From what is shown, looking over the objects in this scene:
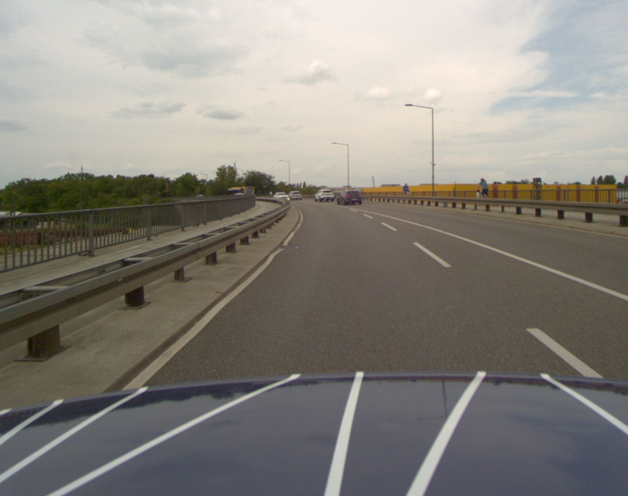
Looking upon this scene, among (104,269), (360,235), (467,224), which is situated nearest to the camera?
(104,269)

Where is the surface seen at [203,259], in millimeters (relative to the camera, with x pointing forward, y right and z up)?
(6470, -1805, -155)

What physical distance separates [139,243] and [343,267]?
5810 mm

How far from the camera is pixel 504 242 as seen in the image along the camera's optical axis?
9.20m

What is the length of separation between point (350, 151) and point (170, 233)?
152 ft

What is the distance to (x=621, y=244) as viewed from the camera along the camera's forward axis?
25.7 feet

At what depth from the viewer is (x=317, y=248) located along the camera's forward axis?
34.2 ft

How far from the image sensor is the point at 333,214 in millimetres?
23384

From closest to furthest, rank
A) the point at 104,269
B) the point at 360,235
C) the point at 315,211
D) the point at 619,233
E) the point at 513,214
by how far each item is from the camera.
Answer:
the point at 104,269, the point at 619,233, the point at 360,235, the point at 513,214, the point at 315,211

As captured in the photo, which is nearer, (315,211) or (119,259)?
(119,259)

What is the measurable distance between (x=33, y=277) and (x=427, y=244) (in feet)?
27.8

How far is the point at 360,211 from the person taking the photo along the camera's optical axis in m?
25.3

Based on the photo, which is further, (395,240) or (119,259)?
(395,240)

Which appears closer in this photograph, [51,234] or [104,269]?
[51,234]

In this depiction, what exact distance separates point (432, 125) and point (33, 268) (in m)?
29.1

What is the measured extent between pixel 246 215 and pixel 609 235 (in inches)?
713

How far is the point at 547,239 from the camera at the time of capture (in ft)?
30.2

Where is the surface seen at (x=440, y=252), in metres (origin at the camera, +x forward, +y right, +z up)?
(8.58, 3.11, -0.12)

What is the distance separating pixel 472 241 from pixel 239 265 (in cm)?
629

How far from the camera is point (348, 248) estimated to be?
10033 millimetres

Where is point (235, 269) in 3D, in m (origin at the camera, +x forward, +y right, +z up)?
(7.89, -1.57, -0.40)

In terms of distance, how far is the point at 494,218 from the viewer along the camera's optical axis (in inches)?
581

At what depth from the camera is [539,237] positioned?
383 inches
